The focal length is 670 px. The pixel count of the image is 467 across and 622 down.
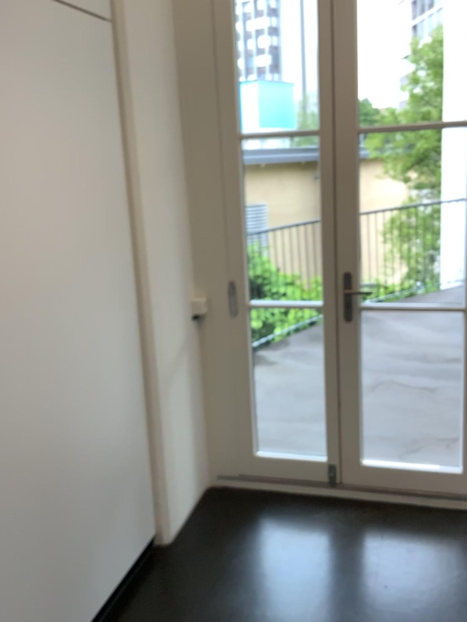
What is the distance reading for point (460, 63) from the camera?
269 centimetres

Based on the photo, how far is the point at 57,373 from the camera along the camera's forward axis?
2.15 meters

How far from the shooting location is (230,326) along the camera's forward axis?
10.6 ft

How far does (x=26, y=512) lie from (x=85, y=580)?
1.64 feet

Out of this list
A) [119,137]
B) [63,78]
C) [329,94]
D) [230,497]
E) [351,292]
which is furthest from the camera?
[230,497]

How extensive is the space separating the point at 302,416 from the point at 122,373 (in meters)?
1.75

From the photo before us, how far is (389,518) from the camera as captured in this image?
3.02 metres

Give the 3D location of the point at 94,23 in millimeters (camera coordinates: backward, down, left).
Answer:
(-2339, -1000, 482)

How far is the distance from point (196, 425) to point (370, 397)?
1.47m

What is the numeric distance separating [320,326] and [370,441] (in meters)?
1.06

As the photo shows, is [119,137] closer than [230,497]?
Yes

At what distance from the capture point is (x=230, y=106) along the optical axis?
3.00 metres

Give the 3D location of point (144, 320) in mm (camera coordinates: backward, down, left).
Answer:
(-2759, 39, 365)

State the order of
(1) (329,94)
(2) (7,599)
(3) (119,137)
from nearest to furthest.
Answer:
(2) (7,599) < (3) (119,137) < (1) (329,94)

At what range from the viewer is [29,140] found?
6.47 ft

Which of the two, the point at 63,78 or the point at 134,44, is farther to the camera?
the point at 134,44

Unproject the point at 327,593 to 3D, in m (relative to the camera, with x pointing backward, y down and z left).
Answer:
(-2.53, 1.07, -0.35)

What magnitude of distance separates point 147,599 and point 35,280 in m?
1.34

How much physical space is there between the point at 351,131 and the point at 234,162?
549mm

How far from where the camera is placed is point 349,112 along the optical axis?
9.31ft

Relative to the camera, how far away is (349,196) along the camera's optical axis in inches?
115

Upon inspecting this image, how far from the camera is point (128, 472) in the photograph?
8.74 feet
